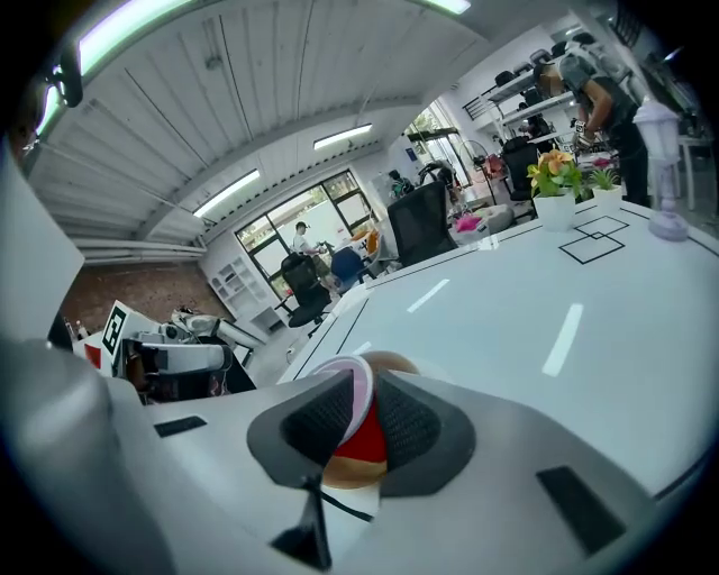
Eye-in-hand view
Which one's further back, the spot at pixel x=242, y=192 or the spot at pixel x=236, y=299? The spot at pixel x=236, y=299 is further.
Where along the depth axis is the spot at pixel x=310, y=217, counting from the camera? Depth: 3.9 m.
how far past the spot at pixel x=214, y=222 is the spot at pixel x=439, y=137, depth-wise 1.6 m, approximately.
